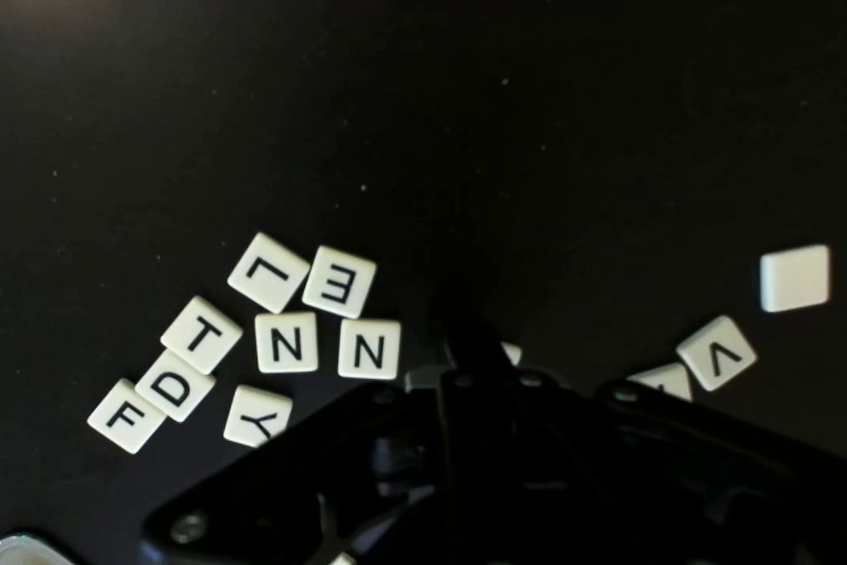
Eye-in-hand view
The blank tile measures 2 centimeters across.
